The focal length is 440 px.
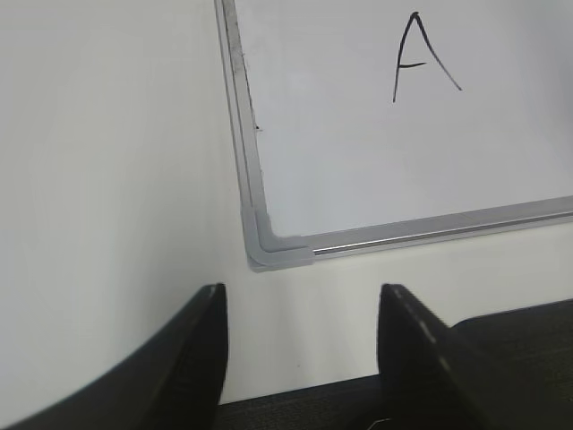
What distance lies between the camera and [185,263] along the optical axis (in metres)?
0.320

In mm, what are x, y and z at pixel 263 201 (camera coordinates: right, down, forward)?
(-18, 1, 336)

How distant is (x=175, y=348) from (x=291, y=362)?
222 millimetres

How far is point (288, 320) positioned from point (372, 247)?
81 mm

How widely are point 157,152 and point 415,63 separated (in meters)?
0.233

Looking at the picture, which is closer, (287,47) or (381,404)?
(381,404)

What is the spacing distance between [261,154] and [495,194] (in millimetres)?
182

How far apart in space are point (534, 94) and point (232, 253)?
0.920ft

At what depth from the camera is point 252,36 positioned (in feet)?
1.311

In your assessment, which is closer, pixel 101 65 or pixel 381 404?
pixel 381 404

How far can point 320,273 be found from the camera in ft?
1.035

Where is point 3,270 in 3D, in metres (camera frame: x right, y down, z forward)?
(-0.203, 0.051, 0.318)

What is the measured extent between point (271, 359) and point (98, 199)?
0.178 metres

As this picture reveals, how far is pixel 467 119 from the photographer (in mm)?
362

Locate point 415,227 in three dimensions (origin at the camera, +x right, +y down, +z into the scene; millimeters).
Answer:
(96, 20, 327)

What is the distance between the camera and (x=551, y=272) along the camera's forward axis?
1.033ft

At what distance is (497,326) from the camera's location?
29.9 centimetres

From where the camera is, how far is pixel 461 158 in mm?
348

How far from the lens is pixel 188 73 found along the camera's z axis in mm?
386

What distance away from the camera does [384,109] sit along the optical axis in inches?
14.44
